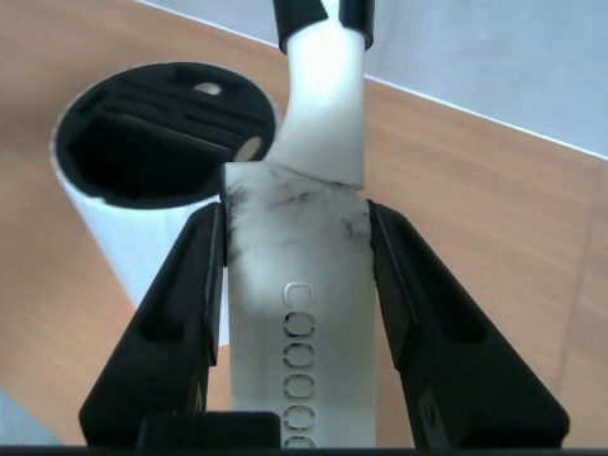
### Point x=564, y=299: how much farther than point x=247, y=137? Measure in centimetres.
Depth difference is 18.3 centimeters.

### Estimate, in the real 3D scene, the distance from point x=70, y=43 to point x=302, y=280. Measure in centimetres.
About 76.0 centimeters.

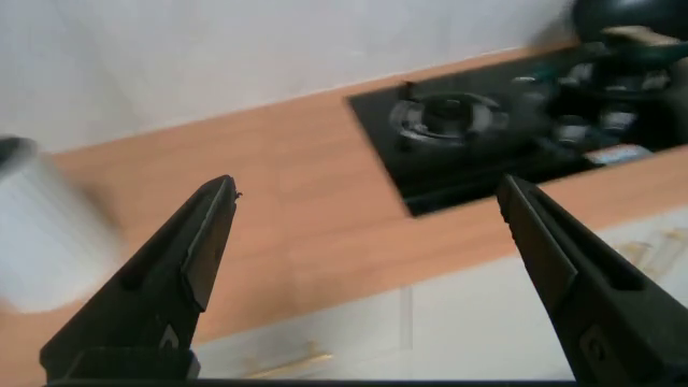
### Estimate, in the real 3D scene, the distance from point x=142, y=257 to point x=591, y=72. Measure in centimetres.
About 80.0 centimeters.

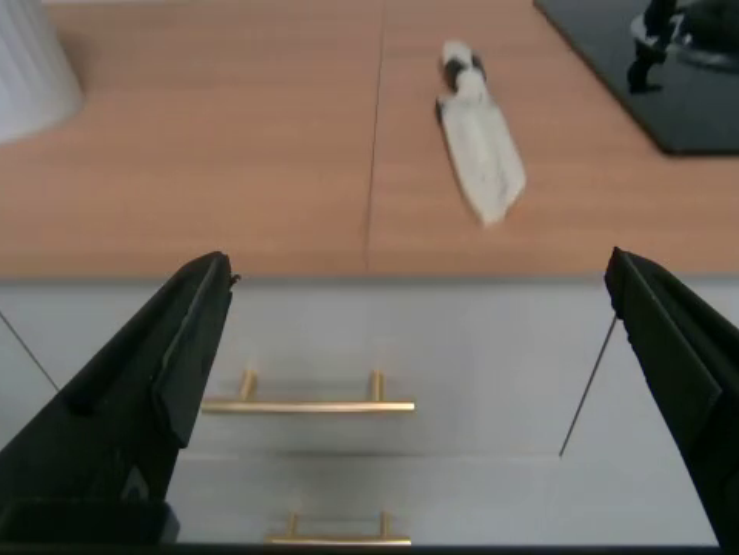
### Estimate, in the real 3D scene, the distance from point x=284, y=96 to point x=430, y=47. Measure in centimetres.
About 15.3 centimeters.

